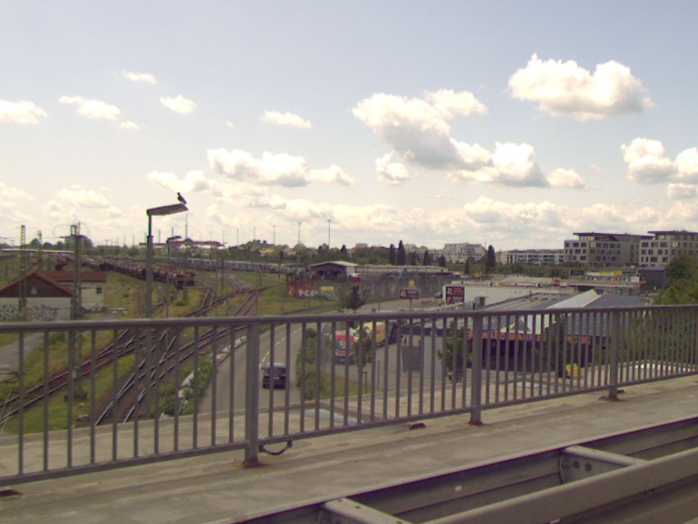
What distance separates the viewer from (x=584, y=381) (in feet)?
30.6

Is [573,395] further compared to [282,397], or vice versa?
[282,397]

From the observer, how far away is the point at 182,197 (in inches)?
629

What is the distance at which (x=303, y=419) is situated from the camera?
45.5 m

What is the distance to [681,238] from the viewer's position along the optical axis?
27.7 metres

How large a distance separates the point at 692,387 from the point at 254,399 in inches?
1740

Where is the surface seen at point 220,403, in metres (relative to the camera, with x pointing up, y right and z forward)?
(-8.81, -8.18, 49.33)

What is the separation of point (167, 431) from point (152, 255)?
23232 millimetres

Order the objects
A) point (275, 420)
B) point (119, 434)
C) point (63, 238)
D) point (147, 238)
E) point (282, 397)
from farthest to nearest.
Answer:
1. point (282, 397)
2. point (63, 238)
3. point (275, 420)
4. point (119, 434)
5. point (147, 238)

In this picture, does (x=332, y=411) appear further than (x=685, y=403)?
Yes

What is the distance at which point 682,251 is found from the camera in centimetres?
2681

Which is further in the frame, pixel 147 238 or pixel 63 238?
pixel 63 238

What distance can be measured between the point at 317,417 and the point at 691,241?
2483 cm

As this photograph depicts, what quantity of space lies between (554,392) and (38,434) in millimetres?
38833

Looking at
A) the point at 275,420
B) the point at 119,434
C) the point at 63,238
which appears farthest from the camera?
the point at 63,238

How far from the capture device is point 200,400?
50639 mm

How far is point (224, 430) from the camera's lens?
1655 inches

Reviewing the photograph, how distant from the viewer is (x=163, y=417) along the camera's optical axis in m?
44.3

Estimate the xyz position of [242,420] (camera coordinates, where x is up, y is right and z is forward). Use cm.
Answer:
(-892, -619, 4476)

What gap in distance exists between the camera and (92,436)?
41.3 metres

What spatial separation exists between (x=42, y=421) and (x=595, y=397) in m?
41.7

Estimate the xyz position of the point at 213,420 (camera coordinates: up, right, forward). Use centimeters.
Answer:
(-884, -777, 4424)

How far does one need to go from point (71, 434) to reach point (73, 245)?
13998mm
